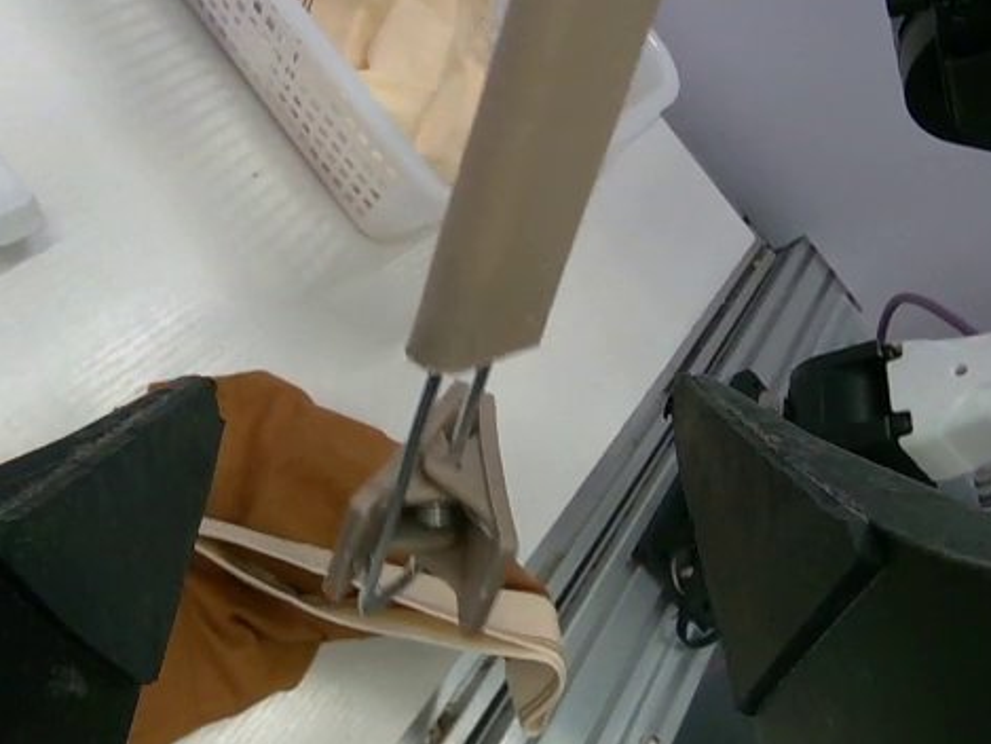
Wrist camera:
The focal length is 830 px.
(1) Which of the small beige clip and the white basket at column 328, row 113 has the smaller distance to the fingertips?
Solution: the small beige clip
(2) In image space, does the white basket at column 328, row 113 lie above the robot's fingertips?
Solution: yes
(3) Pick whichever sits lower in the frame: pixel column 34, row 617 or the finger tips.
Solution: pixel column 34, row 617
